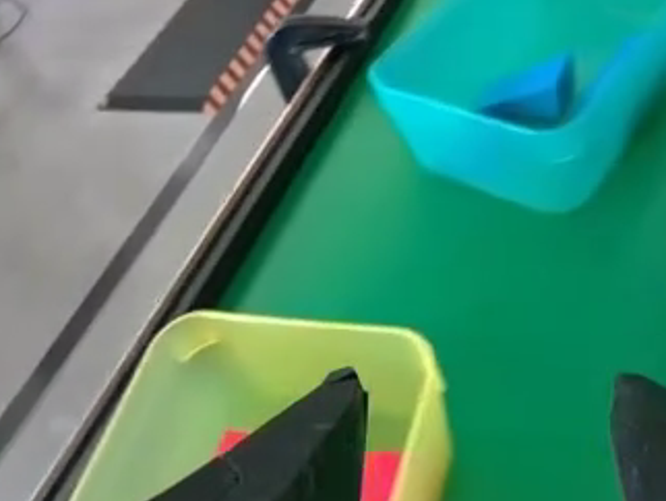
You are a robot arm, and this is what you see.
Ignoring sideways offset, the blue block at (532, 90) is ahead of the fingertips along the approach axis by 0.295 m.
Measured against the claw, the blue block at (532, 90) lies right.
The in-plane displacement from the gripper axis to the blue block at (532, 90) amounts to 0.046 m to the right and 0.029 m up.
